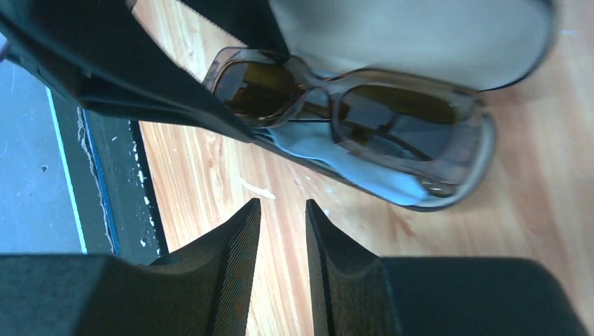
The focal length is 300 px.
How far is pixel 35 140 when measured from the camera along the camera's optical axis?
36.3cm

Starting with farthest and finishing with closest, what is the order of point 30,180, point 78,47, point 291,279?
point 30,180
point 291,279
point 78,47

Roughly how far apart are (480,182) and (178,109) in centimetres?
15.1

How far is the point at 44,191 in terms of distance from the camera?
364 mm

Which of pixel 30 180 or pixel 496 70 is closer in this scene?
pixel 496 70

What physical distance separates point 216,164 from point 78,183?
7.91 inches

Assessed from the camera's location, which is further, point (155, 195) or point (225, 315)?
point (155, 195)

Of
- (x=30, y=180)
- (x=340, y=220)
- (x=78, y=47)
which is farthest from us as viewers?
(x=30, y=180)

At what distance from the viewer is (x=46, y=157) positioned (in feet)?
1.160

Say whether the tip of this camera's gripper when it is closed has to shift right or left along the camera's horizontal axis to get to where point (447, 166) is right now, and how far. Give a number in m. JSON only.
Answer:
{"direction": "right", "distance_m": 0.069}

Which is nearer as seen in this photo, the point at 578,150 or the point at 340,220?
the point at 578,150

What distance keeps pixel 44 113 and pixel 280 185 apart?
322 mm

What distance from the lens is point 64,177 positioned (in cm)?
34.0

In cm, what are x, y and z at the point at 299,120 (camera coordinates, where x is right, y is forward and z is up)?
(0.2, 14.8, 2.2)

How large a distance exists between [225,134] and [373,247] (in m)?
0.109

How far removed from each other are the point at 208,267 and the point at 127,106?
0.102 m

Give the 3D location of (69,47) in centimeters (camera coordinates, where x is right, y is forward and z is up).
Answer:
(-4.8, 6.3, 2.5)

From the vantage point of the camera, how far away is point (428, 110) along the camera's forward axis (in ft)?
0.422

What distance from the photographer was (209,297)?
6.1 cm

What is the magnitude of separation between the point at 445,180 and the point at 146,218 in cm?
26.0

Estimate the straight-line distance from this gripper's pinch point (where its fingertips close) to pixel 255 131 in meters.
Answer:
0.040

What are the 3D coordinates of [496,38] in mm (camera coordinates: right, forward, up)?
(88, 130, 56)

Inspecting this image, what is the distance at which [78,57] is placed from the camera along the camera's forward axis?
67mm

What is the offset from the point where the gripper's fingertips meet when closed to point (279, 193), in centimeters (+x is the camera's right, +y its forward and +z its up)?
(-0.4, 6.0, 0.1)

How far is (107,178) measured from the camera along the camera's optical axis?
0.992ft

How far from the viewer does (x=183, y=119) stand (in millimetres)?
149

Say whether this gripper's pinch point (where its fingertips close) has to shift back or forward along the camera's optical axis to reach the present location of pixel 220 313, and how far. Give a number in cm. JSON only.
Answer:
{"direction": "back", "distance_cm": 7.8}
